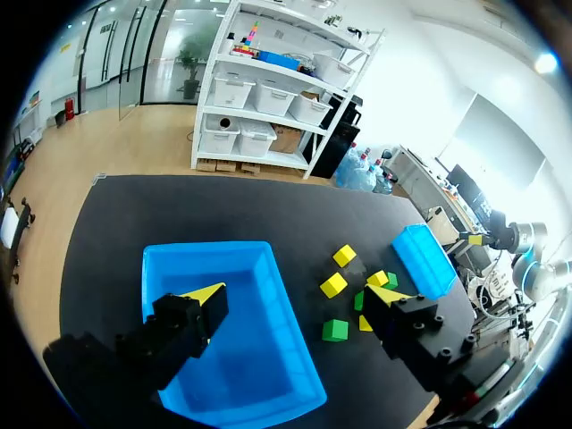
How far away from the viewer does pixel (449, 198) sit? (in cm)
About 179.9 cm from the camera.
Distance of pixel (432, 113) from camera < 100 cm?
no
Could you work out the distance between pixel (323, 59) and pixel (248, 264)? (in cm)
About 162.0 cm apart.
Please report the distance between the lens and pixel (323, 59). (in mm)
1106 mm or so.
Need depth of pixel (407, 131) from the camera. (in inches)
Pixel (407, 131) sits about 92.6 in away.
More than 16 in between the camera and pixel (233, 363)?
no
